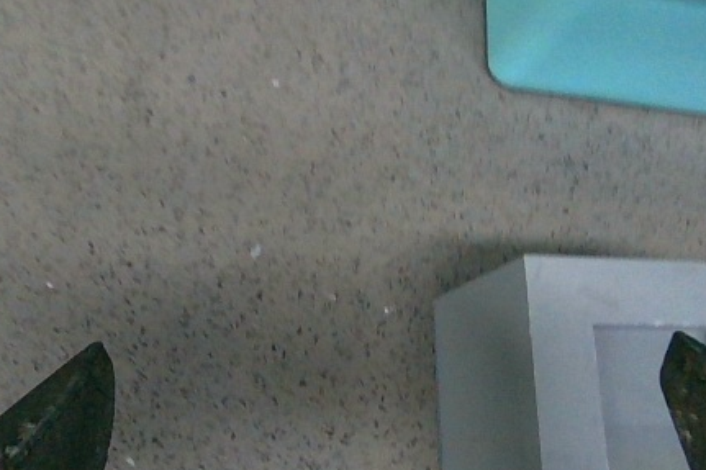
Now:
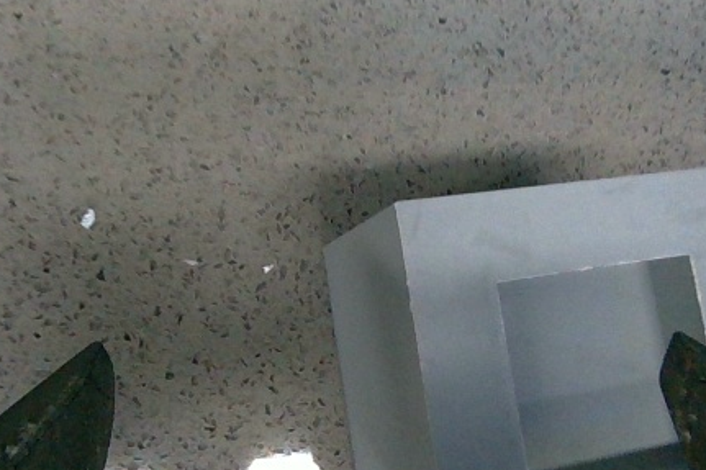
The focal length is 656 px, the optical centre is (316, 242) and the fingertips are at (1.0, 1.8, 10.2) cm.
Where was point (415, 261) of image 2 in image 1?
[535, 298]
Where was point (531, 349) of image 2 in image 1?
[612, 381]
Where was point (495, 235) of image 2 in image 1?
[594, 289]
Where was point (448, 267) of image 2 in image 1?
[558, 307]
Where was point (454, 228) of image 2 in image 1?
[564, 280]
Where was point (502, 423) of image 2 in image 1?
[590, 427]
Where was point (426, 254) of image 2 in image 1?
[543, 295]
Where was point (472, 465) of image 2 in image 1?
[566, 454]
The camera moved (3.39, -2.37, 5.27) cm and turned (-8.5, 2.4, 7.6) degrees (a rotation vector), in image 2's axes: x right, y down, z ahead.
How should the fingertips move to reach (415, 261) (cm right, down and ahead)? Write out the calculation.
In image 1: (535, 298)
Lens distortion: small
Without the rotation = (535, 298) rotated by (8.5, -2.4, -7.6) degrees = (504, 173)
Shift in x = 504 - 415 = 89 px
Pixels from centre = 504 - 316 = 188 px
Depth = (focal length × move right - pixels from centre × move ahead) / shift = (656 × 3.39 - 188 × 5.27) / 89 = (2223.84 - 990.76) / 89 = 1233.08 / 89 = 13.9 cm
Right of the camera = (x - centre x) × depth / focal length = (415 - 316) × 13.9 / 656 = 2.1 cm
Down from the camera = (y - centre y) × depth / focal length = (261 - 242) × 13.9 / 656 = 0.4 cm
Offset = (right, down, depth) - fingertips = (2.1, 0.4, 13.9) - (1.0, 1.8, 10.2) = (1.1, -1.4, 3.7) cm
Between the fingers? no
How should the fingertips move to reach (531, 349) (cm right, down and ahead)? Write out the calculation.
In image 1: (612, 381)
Lens distortion: small
Without the rotation = (612, 381) rotated by (8.5, -2.4, -7.6) degrees = (584, 243)
Shift in y = 243 - 349 = -106 px
Pixels from centre = 243 - 242 = 1 px
Depth = (focal length × move down - pixels from centre × move ahead) / shift = (656 × (-2.37) - 1 × 5.27) / (-106) = (-1554.72 - 5.27) / (-106) = -1559.99 / (-106) = 14.7 cm
Right of the camera = (x - centre x) × depth / focal length = (531 - 316) × 14.7 / 656 = 4.8 cm
Down from the camera = (y - centre y) × depth / focal length = (349 - 242) × 14.7 / 656 = 2.4 cm
Offset = (right, down, depth) - fingertips = (4.8, 2.4, 14.7) - (1.0, 1.8, 10.2) = (3.8, 0.6, 4.5) cm
Between the fingers? no
